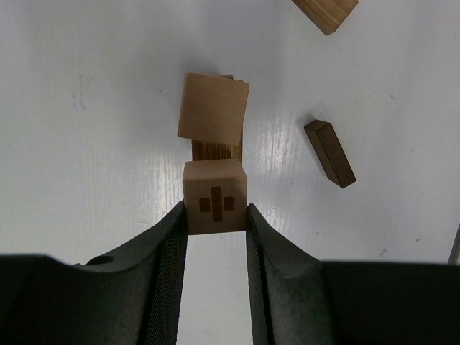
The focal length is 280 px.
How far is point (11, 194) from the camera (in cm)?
24.7
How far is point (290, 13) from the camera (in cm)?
22.9
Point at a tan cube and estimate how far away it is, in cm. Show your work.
Location: (214, 183)
Edge pixels: (213, 160), (217, 232)
Size in the image = sqrt((217 - 213)^2 + (232 - 160)^2) = 72 px
Real size: about 3.6 cm
Distance from the camera = focal length * real size / size in the image = 280 * 3.6 / 72 = 14.0 cm
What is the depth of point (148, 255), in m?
0.079
